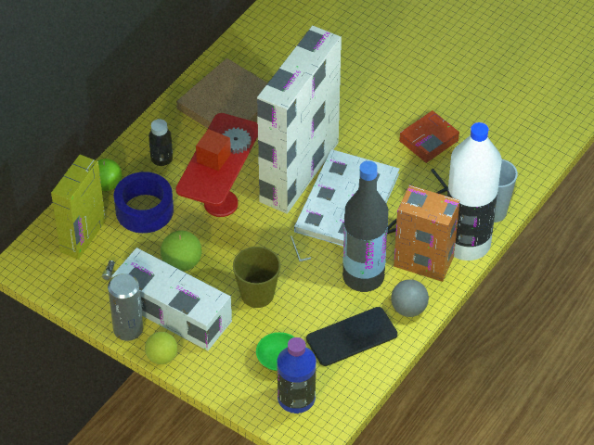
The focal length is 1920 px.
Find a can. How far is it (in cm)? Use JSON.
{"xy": [125, 307], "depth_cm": 330.6}
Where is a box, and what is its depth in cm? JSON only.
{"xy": [299, 119], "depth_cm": 342.2}
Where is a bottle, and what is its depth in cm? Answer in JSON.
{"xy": [161, 143], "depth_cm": 359.2}
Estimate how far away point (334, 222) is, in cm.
353.6
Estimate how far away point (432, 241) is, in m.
3.39
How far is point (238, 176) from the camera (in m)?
3.63
